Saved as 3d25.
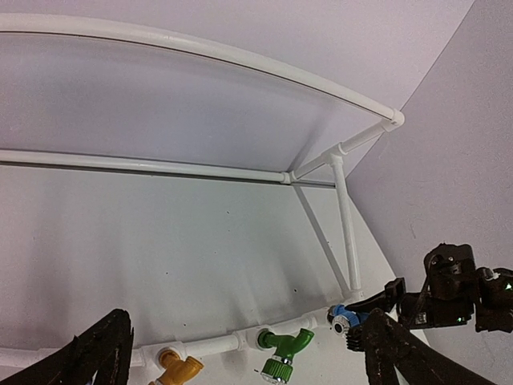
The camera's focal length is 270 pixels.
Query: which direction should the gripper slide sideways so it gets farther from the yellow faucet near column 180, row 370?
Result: right
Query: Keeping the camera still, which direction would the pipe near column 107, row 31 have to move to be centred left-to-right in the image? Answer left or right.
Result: right
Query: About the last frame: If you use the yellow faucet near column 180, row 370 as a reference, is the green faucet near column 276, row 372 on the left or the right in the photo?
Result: right
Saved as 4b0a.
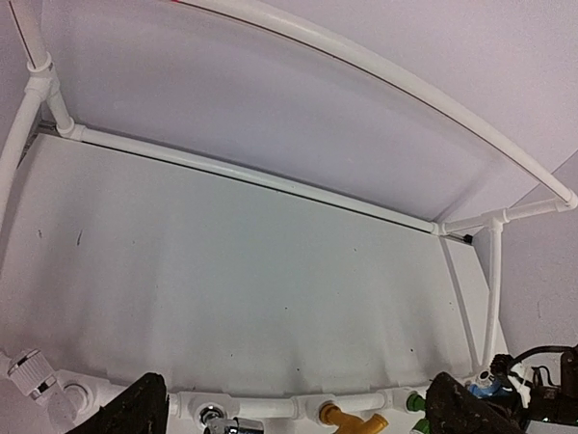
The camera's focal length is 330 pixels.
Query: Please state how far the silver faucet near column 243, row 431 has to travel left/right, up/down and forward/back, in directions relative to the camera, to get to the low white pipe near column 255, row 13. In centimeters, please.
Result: 2.0 cm right, then 38.5 cm up, then 4.9 cm back
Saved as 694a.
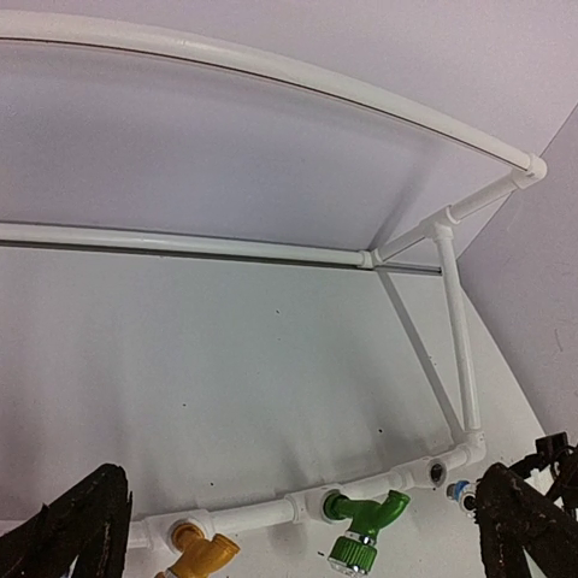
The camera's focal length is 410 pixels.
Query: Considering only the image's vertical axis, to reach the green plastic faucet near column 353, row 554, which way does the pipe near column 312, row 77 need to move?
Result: down
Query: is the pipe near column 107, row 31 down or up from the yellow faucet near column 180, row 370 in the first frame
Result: up
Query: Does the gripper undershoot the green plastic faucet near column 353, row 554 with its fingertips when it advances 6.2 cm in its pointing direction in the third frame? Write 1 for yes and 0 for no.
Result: 1
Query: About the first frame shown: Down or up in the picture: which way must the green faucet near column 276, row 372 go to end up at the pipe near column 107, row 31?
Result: up
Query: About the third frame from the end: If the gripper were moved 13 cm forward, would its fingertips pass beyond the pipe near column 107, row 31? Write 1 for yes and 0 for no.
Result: 0
